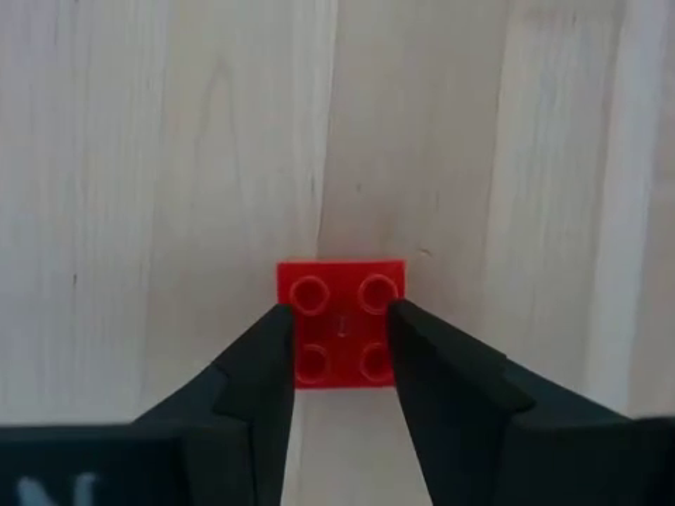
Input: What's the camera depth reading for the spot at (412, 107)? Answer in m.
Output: 0.126m
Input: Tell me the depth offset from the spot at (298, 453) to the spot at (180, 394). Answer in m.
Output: -0.066m
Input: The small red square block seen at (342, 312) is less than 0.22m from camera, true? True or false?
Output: true
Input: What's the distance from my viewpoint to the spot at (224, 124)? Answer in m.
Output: 0.122m
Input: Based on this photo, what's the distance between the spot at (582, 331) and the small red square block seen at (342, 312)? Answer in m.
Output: 0.071m
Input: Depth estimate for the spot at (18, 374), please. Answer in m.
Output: 0.121m
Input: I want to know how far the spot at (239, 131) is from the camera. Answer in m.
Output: 0.123m
